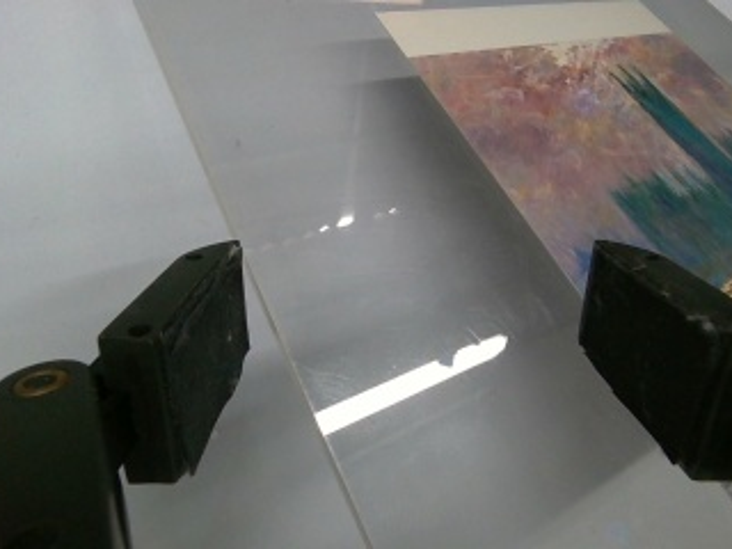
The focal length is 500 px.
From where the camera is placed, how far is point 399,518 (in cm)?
12.7

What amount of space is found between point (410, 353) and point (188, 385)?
8.3 cm

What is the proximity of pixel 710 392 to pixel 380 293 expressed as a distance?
3.68 inches

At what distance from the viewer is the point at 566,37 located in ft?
0.571

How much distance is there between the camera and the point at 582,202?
0.129 m

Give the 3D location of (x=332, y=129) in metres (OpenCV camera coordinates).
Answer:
(-0.011, -0.049, 0.169)

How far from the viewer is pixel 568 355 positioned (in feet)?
0.540

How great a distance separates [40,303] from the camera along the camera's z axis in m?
0.120

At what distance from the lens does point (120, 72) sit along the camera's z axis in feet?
0.495

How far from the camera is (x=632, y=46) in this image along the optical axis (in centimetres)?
18.2

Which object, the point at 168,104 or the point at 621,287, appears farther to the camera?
the point at 168,104

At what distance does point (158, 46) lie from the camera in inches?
6.25

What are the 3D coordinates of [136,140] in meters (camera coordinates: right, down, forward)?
(-0.066, -0.039, 0.144)

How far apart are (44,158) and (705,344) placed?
15.5 cm

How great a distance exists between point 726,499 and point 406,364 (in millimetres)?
123

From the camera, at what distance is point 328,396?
13.3 centimetres

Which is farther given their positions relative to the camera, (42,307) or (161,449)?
(42,307)

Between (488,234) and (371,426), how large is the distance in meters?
0.080

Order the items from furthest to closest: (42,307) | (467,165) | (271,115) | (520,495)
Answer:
(467,165) > (271,115) > (520,495) > (42,307)

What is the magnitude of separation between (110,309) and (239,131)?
0.067 meters

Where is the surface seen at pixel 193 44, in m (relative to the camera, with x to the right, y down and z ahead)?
(-0.057, -0.076, 0.163)

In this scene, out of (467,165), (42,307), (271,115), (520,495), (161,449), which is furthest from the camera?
(467,165)
